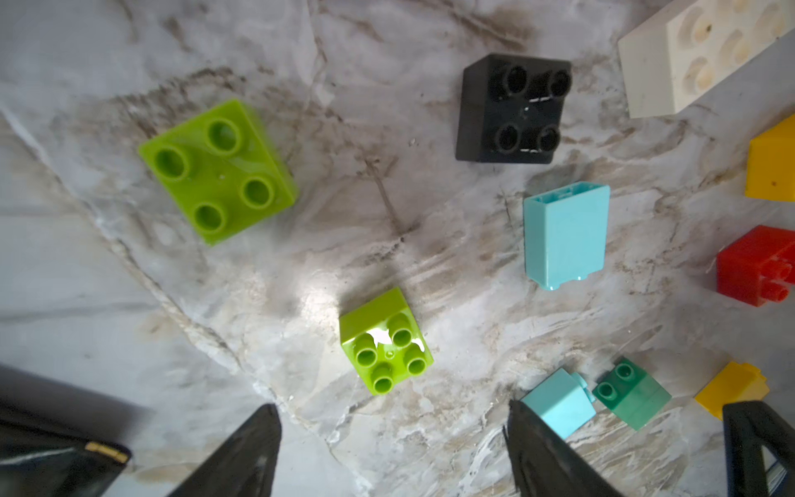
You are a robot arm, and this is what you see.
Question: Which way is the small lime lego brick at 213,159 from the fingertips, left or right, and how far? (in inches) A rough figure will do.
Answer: Left: 2 in

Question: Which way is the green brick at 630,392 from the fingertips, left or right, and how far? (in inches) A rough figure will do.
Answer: Right: 6 in

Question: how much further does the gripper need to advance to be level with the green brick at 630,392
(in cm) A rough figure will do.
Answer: 6 cm

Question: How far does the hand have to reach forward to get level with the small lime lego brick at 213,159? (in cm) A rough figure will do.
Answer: 2 cm

